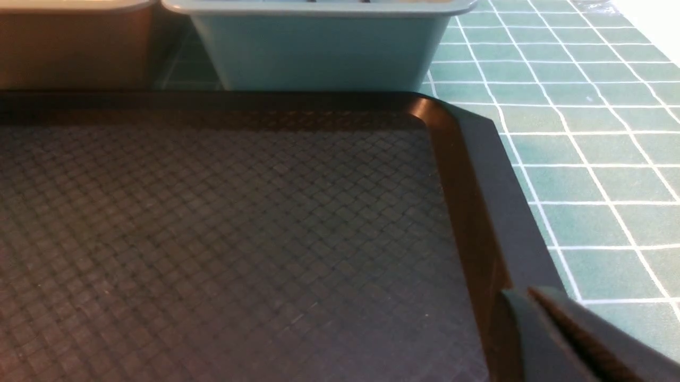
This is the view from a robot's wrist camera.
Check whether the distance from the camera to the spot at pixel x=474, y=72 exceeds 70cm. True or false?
false
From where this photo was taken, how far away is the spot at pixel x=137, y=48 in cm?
37.4
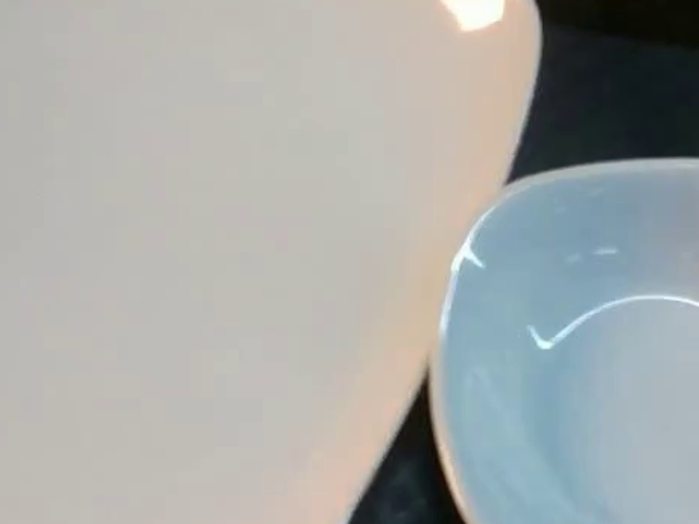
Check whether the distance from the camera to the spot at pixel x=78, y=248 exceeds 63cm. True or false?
false
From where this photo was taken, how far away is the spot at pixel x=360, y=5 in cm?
41.4
